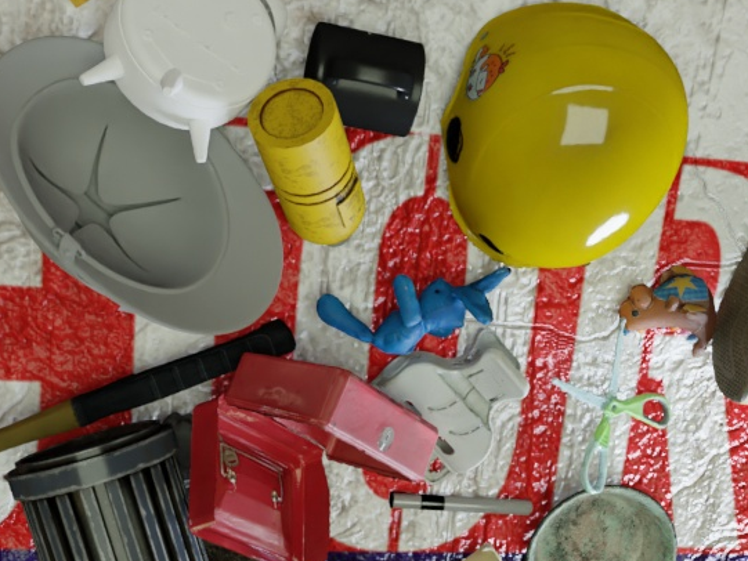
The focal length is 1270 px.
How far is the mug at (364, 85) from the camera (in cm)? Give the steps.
Edge pixels: (304, 66), (421, 92)
Real size parallel to the image plane ≈ 9.7 cm
Size in pixels = √((421 - 304)² + (92 - 66)²) = 120 px
Depth = focal length × real size / size in pixels = 1270 × 9.7 / 120 = 102.7 cm
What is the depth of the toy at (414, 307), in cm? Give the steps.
Edge pixels: (319, 318), (509, 269)
Real size parallel to the image plane ≈ 17.2 cm
Size in pixels = √((509 - 319)² + (318 - 269)²) = 196 px
Depth = focal length × real size / size in pixels = 1270 × 17.2 / 196 = 111.4 cm
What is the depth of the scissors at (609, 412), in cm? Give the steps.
Edge pixels: (620, 318), (589, 493)
Real size parallel to the image plane ≈ 16.7 cm
Size in pixels = √((620 - 589)² + (493 - 318)²) = 178 px
Depth = focal length × real size / size in pixels = 1270 × 16.7 / 178 = 119.2 cm
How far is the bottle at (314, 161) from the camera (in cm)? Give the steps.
Edge pixels: (278, 81), (340, 243)
Real size parallel to the image plane ≈ 14.2 cm
Size in pixels = √((340 - 278)² + (243 - 81)²) = 173 px
Depth = focal length × real size / size in pixels = 1270 × 14.2 / 173 = 104.2 cm
